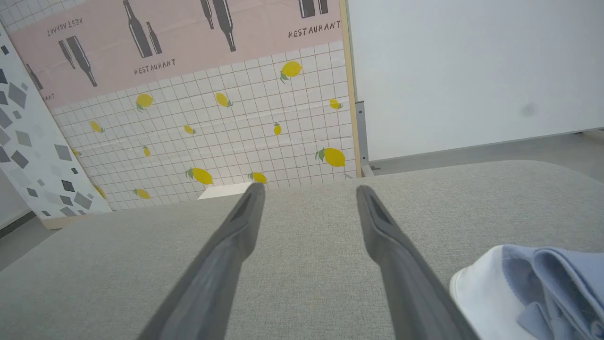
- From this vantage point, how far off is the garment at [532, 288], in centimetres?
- About 18.2 centimetres
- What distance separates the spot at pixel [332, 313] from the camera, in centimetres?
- About 21.4 centimetres
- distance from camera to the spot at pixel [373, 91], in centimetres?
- About 92.8 centimetres
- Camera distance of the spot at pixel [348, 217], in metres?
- About 0.332 metres
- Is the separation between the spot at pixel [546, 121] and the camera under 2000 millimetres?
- Yes
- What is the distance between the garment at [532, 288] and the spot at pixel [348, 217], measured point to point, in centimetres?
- About 19.6 centimetres
